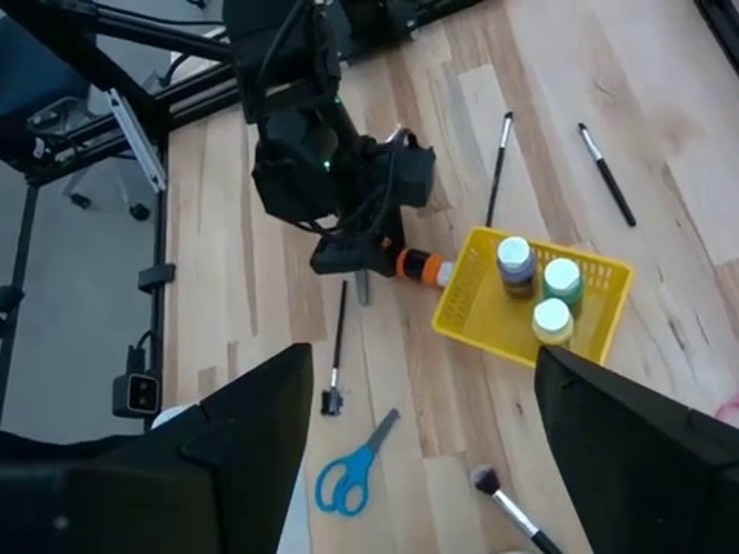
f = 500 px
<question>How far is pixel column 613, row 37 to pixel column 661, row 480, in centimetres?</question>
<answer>64.2 centimetres</answer>
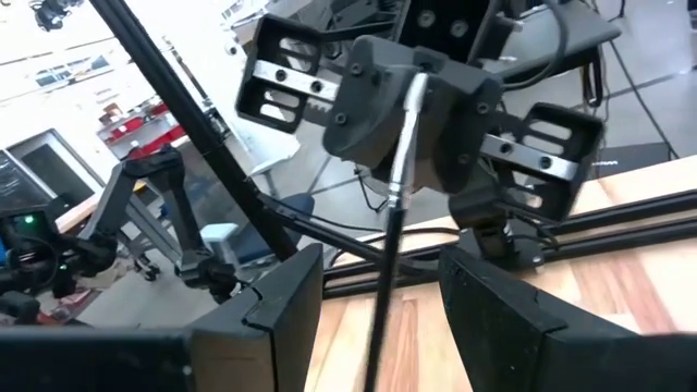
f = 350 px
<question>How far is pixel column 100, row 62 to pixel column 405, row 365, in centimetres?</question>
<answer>577.9 centimetres</answer>
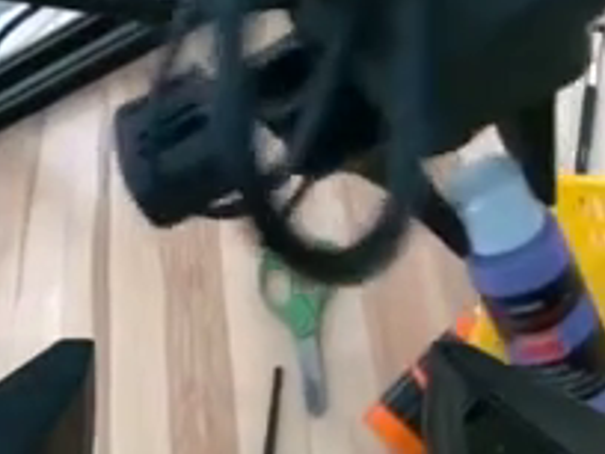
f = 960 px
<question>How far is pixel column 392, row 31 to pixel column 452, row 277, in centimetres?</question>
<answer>35.7 centimetres</answer>
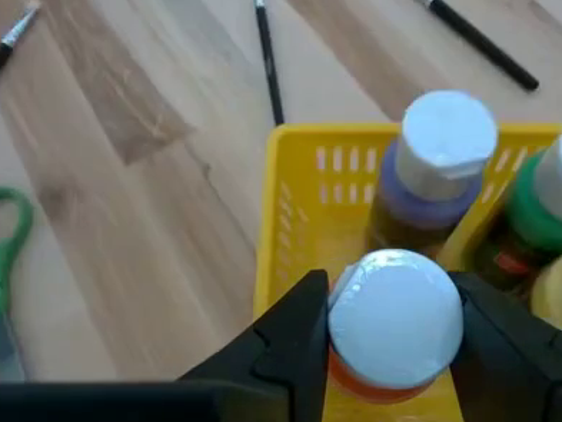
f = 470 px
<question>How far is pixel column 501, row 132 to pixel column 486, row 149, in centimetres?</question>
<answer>6.2 centimetres</answer>
